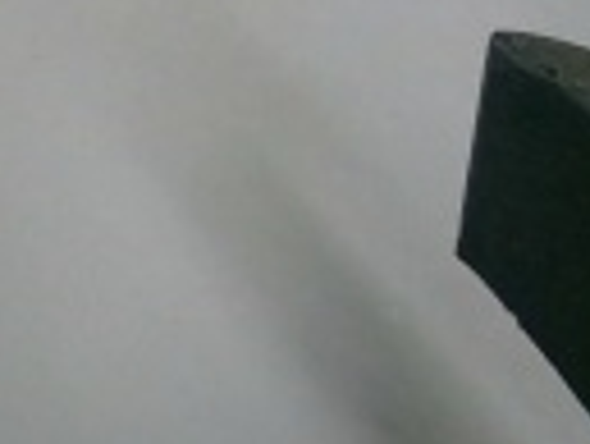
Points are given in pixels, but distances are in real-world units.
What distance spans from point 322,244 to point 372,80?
29mm

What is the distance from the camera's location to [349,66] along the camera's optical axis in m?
0.164

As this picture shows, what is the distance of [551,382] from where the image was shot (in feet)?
0.477

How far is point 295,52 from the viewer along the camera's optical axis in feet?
0.545

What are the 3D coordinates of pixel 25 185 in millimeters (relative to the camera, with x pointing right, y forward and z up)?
(-45, 162, 6)

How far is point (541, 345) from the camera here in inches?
4.09

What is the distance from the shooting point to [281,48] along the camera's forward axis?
167 millimetres

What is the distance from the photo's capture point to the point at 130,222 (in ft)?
0.519

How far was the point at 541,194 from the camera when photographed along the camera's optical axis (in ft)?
0.332

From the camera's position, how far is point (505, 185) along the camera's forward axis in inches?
4.23

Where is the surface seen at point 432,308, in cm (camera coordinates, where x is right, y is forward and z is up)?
(1.8, 15.0, -1.2)

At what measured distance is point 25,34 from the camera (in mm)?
173

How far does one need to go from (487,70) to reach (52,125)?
3.29 inches

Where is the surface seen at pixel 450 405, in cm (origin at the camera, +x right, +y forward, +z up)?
(2.0, 14.5, -2.4)

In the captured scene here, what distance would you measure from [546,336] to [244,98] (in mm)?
75
